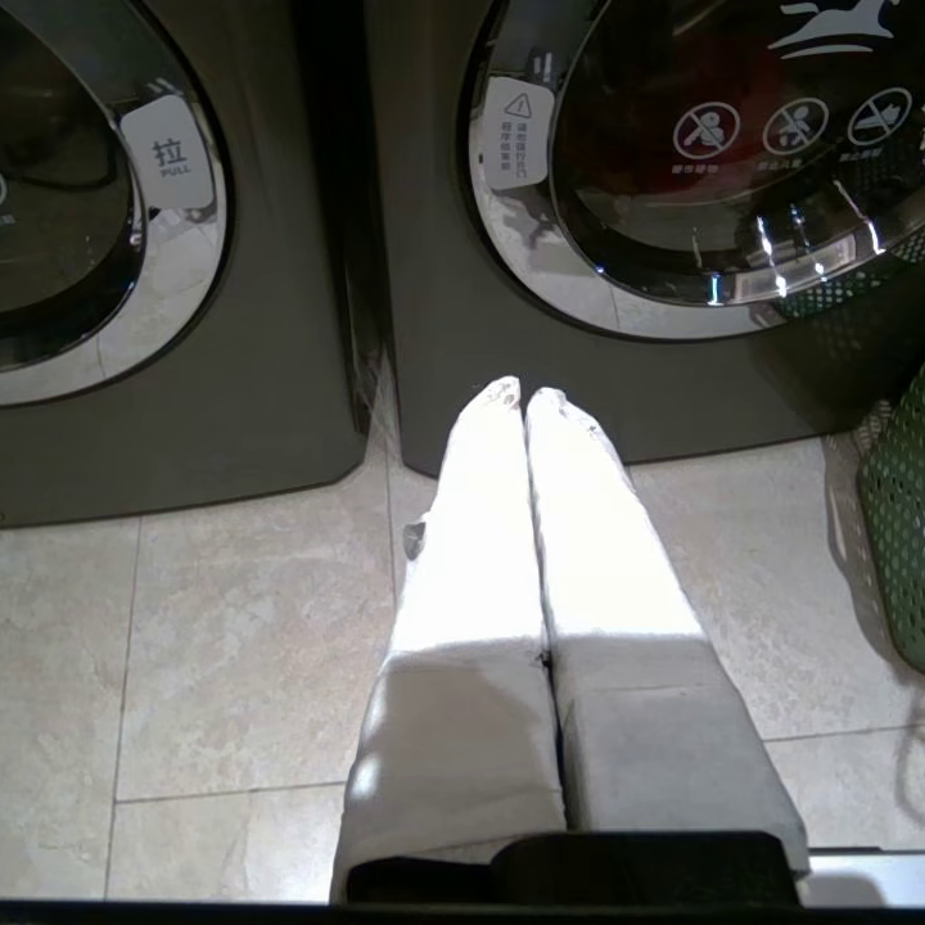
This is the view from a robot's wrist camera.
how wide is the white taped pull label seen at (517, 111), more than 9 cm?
Nope
